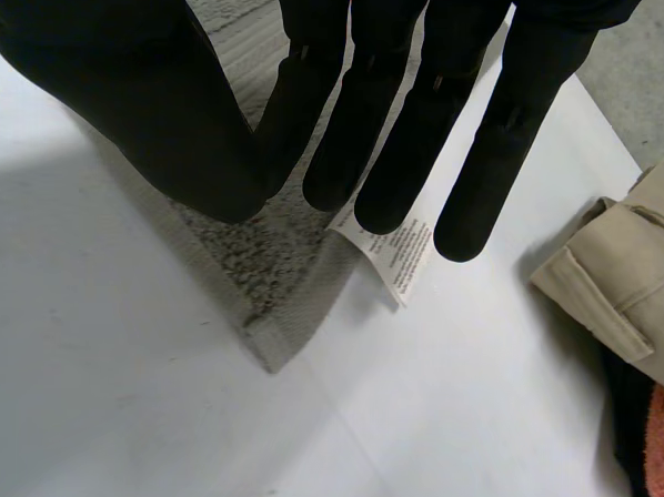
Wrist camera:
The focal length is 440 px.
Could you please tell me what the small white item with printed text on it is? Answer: A fabric care label
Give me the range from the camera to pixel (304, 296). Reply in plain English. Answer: Looking through the camera, pixel (304, 296) is about 15.1 centimeters away.
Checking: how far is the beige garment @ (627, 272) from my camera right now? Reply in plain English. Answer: Measured from the camera, the beige garment @ (627, 272) is 20.3 centimeters away.
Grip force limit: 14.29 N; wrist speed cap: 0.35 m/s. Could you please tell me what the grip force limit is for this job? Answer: 14.29 N
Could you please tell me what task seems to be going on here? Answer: The robot seems to be handling a piece of cloth on a white table, perhaps to fold or sort it.
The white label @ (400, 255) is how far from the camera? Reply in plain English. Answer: In camera coordinates, the white label @ (400, 255) has a depth of 18.8 centimeters.
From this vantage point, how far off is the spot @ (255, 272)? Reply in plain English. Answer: Along the camera's viewing axis, the spot @ (255, 272) is 14.2 centimeters out.
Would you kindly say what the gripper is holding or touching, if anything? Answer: The black fingers are over a grey textured cloth and appear to be touching or about to grasp it.
